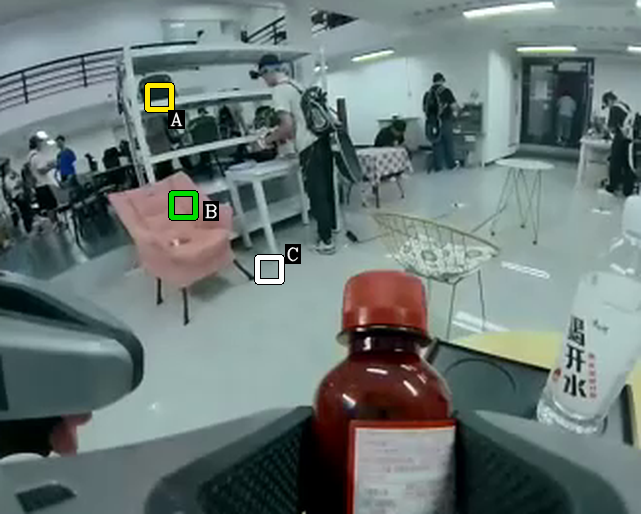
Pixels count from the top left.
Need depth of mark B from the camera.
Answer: About 2.32 meters from the camera.
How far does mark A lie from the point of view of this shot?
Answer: Estimated at 2.30 meters.
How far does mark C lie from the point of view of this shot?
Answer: It's roughly 2.49 meters from the lens.
